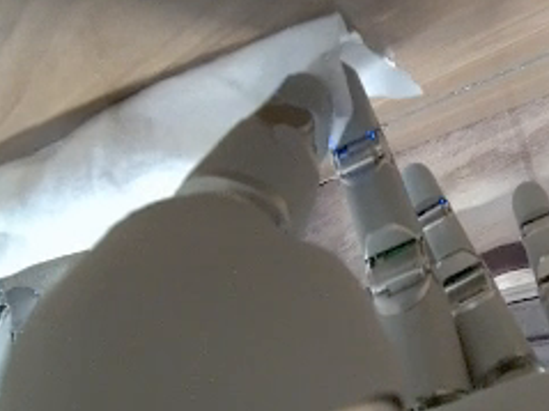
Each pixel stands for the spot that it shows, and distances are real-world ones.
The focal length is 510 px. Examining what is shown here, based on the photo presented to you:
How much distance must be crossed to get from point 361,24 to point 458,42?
0.242ft

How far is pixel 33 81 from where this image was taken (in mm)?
146

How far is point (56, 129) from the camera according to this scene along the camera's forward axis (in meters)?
0.190

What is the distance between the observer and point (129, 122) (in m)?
0.169

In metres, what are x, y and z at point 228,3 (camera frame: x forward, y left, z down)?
(0.127, 0.008, -0.041)

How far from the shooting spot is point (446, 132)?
612mm

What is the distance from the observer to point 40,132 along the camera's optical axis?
0.188 m

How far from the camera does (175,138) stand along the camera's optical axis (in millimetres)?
163

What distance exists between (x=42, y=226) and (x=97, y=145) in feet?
0.119

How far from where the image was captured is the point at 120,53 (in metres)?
0.142

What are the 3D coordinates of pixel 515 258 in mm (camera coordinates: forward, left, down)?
(582, -297, 59)

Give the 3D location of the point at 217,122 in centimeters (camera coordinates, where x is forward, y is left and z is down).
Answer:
(15.8, 1.4, -2.1)

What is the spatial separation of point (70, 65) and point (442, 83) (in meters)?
0.209

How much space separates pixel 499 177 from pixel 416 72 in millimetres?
404

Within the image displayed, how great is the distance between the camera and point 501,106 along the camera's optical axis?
516 mm

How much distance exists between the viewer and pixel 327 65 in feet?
0.486

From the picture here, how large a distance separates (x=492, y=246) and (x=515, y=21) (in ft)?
1.497
